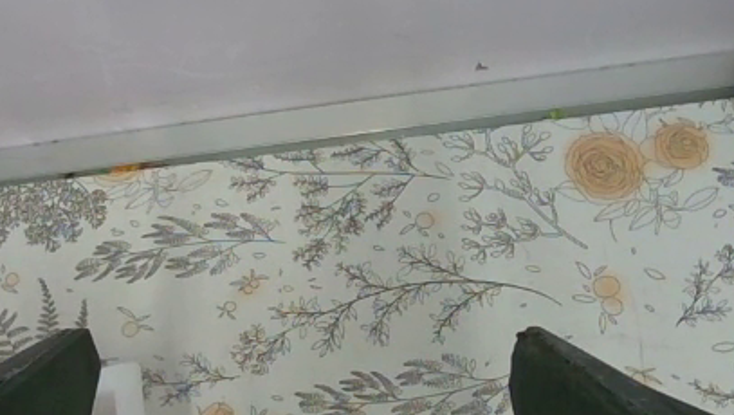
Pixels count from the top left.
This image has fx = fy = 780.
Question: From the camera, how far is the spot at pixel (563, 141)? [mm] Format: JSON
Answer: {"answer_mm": 423}

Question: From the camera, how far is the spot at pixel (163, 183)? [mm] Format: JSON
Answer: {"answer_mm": 421}

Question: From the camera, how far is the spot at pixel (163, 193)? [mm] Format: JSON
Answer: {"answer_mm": 418}

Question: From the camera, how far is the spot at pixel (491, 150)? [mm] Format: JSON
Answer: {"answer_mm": 422}

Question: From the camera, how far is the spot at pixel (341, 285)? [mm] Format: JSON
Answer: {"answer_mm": 394}

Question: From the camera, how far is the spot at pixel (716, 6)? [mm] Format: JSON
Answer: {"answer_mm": 419}

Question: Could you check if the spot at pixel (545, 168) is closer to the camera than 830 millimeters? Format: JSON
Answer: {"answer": true}

